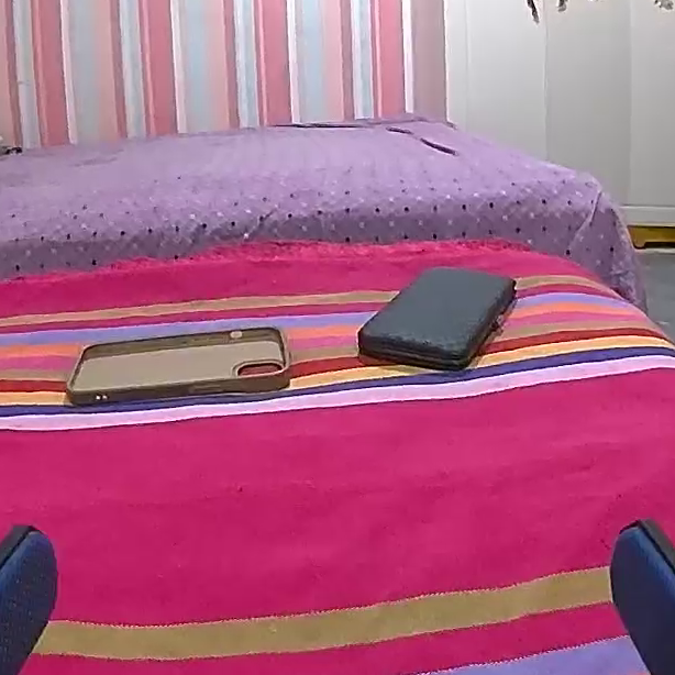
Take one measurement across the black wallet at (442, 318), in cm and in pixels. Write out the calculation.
Actual size: about 8.6 cm
Edge pixels: (383, 309), (500, 327)
Size in the image = sqrt((500 - 383)^2 + (327 - 309)^2) = 118 px
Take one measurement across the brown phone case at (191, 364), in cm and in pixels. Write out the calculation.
Actual size: about 15.7 cm
Edge pixels: (69, 374), (290, 357)
Size in the image = sqrt((290 - 69)^2 + (374 - 357)^2) = 222 px
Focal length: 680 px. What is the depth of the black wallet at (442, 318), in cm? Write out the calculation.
Depth = focal length * actual size / size in the image = 680 * 8.6 / 118 = 49.6 cm
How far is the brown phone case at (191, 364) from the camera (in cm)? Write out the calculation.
Depth = focal length * actual size / size in the image = 680 * 15.7 / 222 = 48.1 cm
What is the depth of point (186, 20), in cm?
279.3
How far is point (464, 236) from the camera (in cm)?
119.3
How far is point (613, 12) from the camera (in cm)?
233.0
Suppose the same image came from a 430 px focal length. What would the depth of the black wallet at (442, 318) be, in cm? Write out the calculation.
Depth = focal length * actual size / size in the image = 430 * 8.6 / 118 = 31.3 cm
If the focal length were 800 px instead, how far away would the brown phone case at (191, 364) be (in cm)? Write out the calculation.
Depth = focal length * actual size / size in the image = 800 * 15.7 / 222 = 56.6 cm
